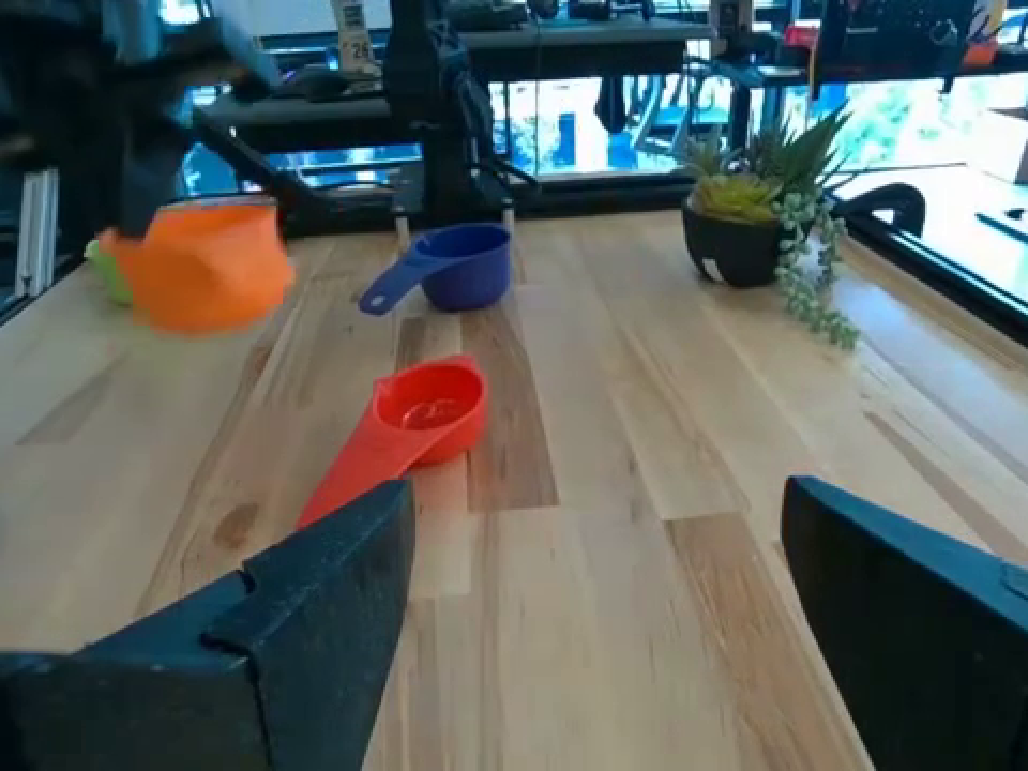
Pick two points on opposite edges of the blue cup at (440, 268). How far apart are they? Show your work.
Actual span ≈ 9.4 cm
Opposite edges: (385, 270), (511, 266)
Span in pixels = √((511 - 385)² + (270 - 266)²) = 126 px
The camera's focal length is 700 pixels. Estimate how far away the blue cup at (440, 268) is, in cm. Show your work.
Distance from the camera = focal length · actual span / span in pixels = 700 · 9.4 / 126 = 52.2 cm
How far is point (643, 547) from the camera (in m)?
0.306
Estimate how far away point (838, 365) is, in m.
0.438
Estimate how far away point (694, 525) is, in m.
0.317
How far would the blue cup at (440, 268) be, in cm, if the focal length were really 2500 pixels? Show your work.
Distance from the camera = focal length · actual span / span in pixels = 2500 · 9.4 / 126 = 186.5 cm
